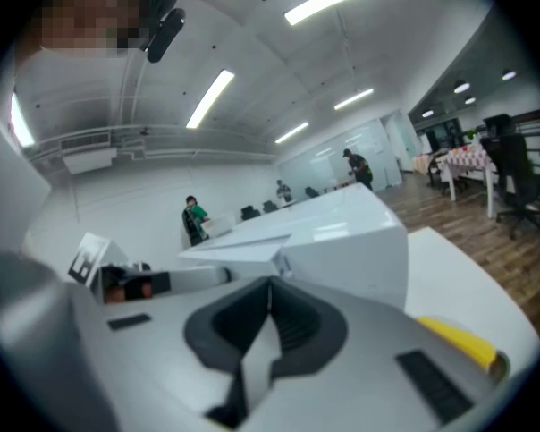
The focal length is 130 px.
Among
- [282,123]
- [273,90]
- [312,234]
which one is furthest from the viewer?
[282,123]

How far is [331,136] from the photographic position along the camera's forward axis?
4158 mm

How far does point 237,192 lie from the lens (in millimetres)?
3959

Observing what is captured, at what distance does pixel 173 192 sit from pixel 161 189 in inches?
11.37

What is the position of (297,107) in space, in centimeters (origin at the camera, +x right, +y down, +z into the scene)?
(90.7, -355.0, 365.0)

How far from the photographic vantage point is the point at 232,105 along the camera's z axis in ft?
9.367

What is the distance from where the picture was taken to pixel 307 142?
4.737 metres

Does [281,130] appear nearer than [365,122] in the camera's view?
No

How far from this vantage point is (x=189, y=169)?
3023mm

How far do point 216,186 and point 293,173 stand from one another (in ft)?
10.802

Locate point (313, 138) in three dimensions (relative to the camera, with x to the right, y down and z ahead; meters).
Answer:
(1.659, -2.953, 4.557)

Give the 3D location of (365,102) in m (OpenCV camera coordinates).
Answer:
(3.201, -3.764, 3.087)

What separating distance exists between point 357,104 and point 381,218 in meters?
5.703

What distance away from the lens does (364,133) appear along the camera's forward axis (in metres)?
3.485

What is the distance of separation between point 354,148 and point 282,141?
9.433 ft

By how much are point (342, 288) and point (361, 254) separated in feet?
0.120

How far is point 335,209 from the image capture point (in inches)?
6.71

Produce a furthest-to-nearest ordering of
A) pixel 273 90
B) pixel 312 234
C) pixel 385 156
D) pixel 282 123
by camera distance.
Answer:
1. pixel 282 123
2. pixel 385 156
3. pixel 273 90
4. pixel 312 234

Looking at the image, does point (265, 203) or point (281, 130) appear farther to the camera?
point (281, 130)

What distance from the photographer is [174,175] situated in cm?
271.0

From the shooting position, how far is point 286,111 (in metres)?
3.884

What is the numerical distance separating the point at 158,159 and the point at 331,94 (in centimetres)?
533.6
